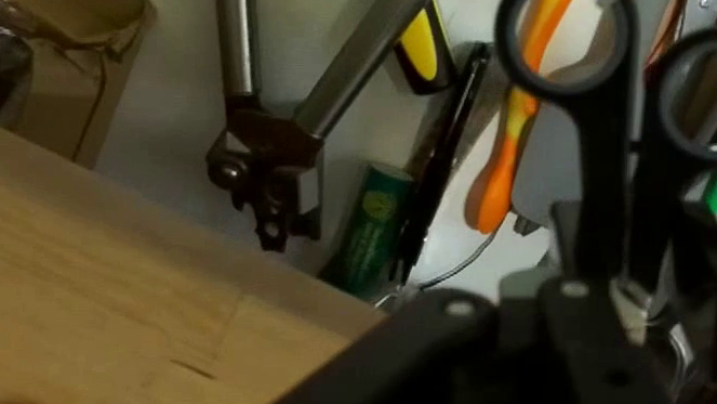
**What distance separates the scissors at (600, 151) from the camera?
a) 102.3 centimetres b) 28.8 centimetres c) 15.3 centimetres d) 54.3 centimetres**
c) 15.3 centimetres

**Would you say the cardboard box at (77, 37) sits under 20 centimetres away from the camera?
a) No b) Yes**
a) No

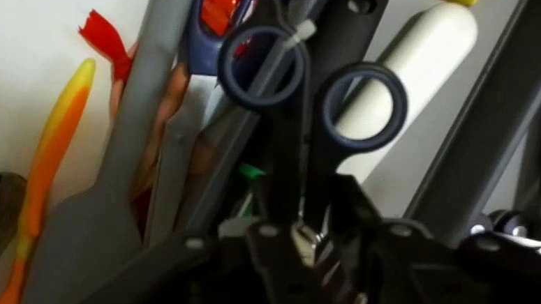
**What distance separates the grey spatula at (87, 251) from the camera?
a) 26.0 centimetres b) 14.9 centimetres c) 8.5 centimetres d) 45.4 centimetres**
a) 26.0 centimetres

**Would you say the white handle at (440, 52) sits under 20 centimetres away from the camera?
a) Yes b) No**
b) No

